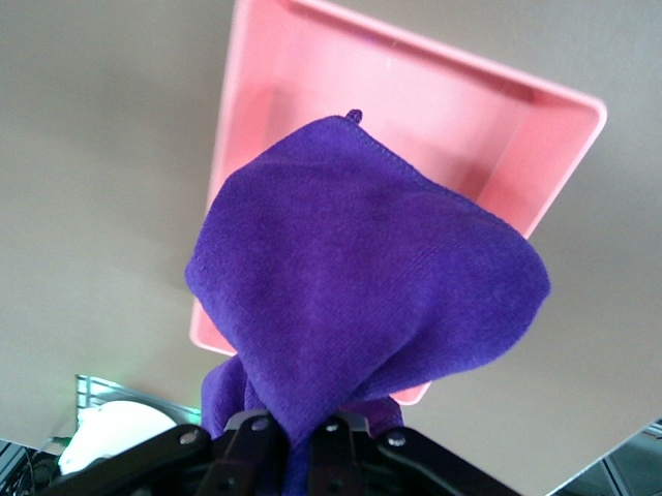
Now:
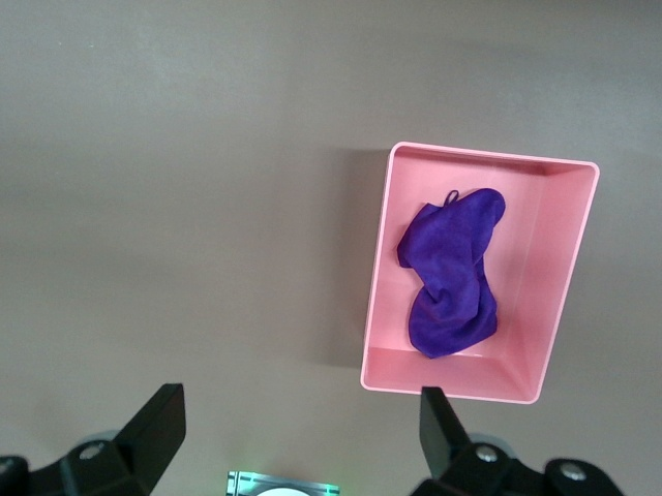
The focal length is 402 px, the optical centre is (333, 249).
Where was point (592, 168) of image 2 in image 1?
[596, 114]
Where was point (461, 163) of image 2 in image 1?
[405, 53]
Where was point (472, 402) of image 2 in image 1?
hidden
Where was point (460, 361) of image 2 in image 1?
hidden
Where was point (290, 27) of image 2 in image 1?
out of view
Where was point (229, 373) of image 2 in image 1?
[65, 275]
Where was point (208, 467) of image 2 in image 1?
[55, 364]
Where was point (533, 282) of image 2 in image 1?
hidden
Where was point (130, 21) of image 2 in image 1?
out of view
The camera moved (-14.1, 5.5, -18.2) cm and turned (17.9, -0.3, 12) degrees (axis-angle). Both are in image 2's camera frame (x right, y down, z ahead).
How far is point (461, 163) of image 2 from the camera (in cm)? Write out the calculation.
In image 1: (405, 53)
Lens distortion: small
Without the rotation = (405, 53) rotated by (-17.9, 0.3, -12) degrees = (374, 181)
Disparity in x = 374 - 461 = -87 px
Pixels from centre = 374 - 333 = 41 px
Depth = (focal length * move right - pixels from centre * move ahead) / disparity = (402 * (-14.1) - 41 * (-18.2)) / (-87) = (-5668.2 - (-746.2)) / (-87) = -4922 / (-87) = 56.6 cm
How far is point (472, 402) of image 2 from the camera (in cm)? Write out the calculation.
In image 1: hidden, so can't triangulate
Estimated depth ≈ 65.4 cm
